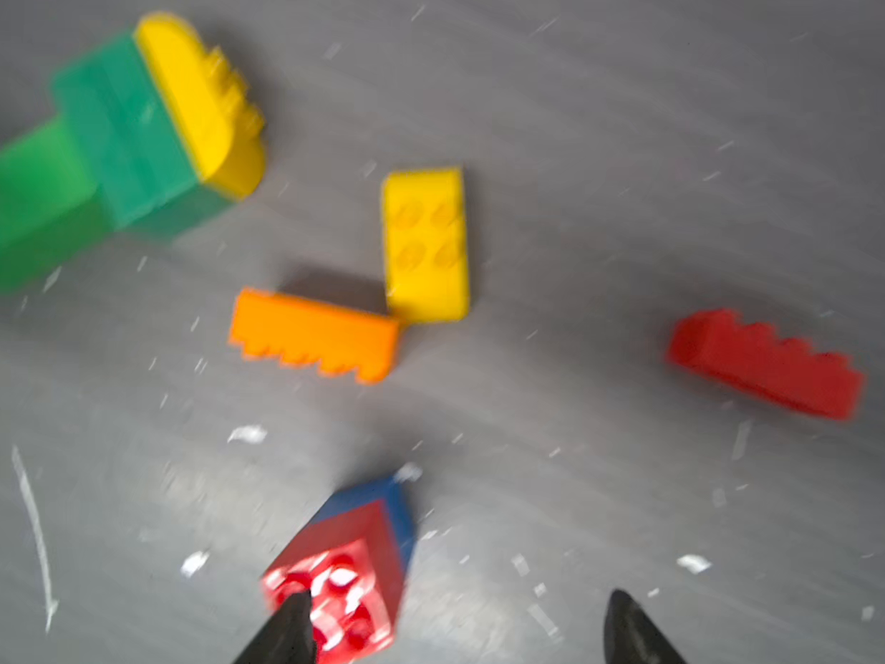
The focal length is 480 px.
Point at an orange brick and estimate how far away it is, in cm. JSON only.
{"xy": [314, 334], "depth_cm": 18.6}
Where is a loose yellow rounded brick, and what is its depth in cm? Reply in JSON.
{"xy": [425, 241], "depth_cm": 19.6}
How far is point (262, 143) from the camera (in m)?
0.219
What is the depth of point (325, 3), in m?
0.220
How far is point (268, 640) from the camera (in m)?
0.075
